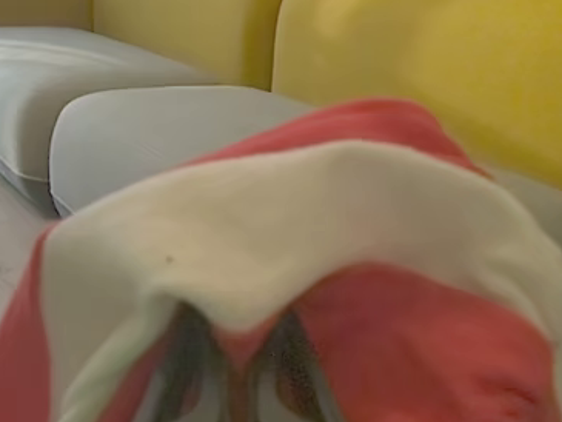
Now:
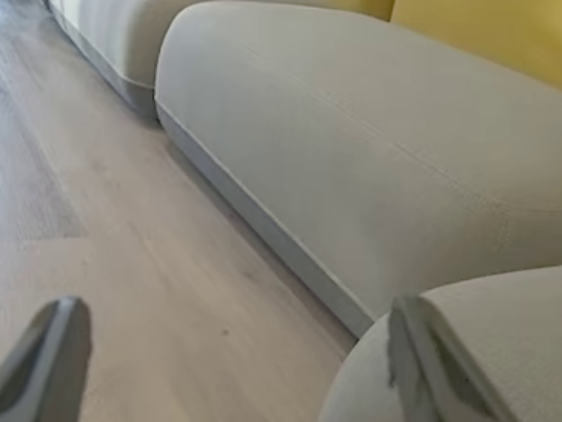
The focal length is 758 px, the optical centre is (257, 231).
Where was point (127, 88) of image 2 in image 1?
[22, 183]
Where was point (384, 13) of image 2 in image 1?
[264, 83]
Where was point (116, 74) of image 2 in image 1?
[10, 170]
